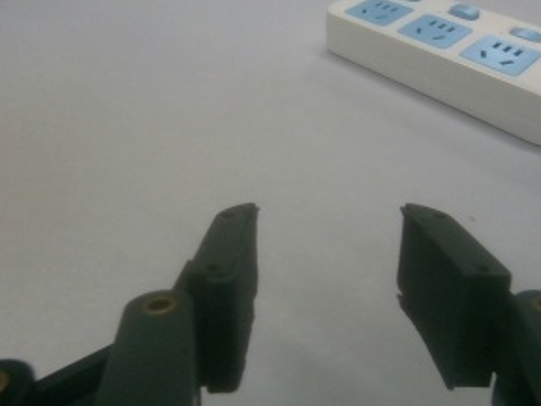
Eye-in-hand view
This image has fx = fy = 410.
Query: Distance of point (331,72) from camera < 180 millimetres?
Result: No
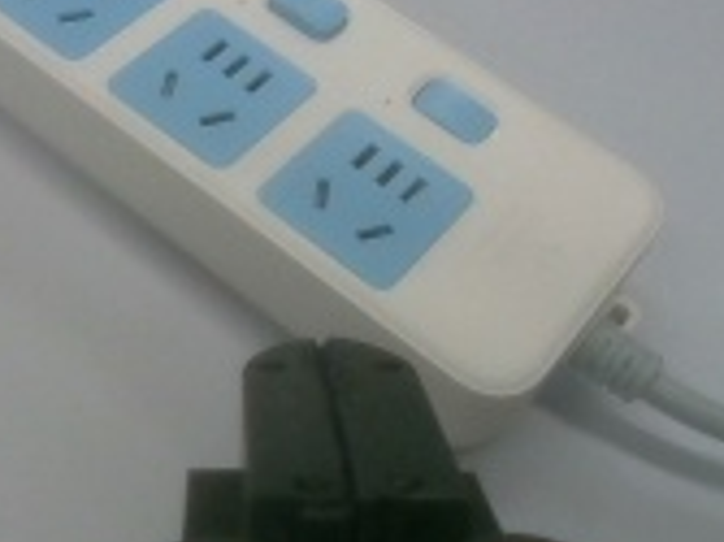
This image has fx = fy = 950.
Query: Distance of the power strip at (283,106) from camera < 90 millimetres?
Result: No
